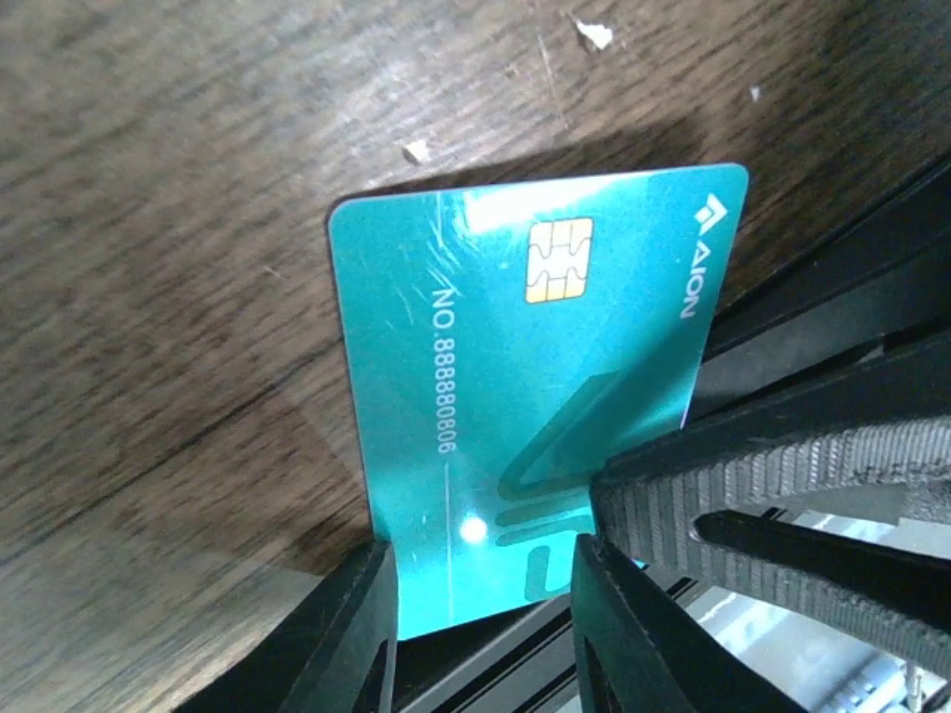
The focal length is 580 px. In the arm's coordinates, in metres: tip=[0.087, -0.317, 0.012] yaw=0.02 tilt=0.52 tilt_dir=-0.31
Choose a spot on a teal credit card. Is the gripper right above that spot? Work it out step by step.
Teal credit card: at (526, 320)
Going straight down, the gripper lands at: (467, 546)
Error right in the picture ~ 0.009 m
Error up in the picture ~ 0.043 m
Picture right, in the arm's axes = (cos(yaw), sin(yaw)) = (cos(0.02), sin(0.02)) = (1.000, 0.020)
Picture up, in the arm's axes = (-sin(yaw), cos(yaw)) = (-0.020, 1.000)
Move = error right * picture right + error up * picture up = 0.009 * (1.000, 0.020) + 0.043 * (-0.020, 1.000) = (0.008, 0.043) m
Goal = tip + move = (0.087, -0.317) + (0.008, 0.043) = (0.095, -0.274) m
Distance to move = sqrt(0.008**2 + 0.043**2) = 0.044 m
Lined up (within 0.02 m)? 0.044 >= 0.02, so no
